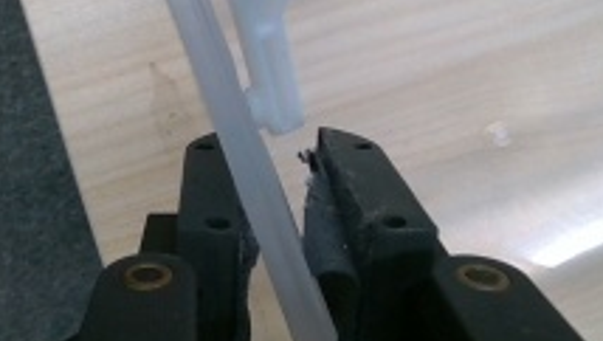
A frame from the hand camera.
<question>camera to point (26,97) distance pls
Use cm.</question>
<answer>75.3cm.</answer>
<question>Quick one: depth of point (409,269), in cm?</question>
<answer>8.1cm.</answer>
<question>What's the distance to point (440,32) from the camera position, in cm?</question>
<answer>18.2cm.</answer>
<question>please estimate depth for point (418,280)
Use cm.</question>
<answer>8.1cm.</answer>
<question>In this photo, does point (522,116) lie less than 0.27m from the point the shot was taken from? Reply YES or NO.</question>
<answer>YES.</answer>
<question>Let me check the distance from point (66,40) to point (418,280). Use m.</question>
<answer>0.130m.</answer>
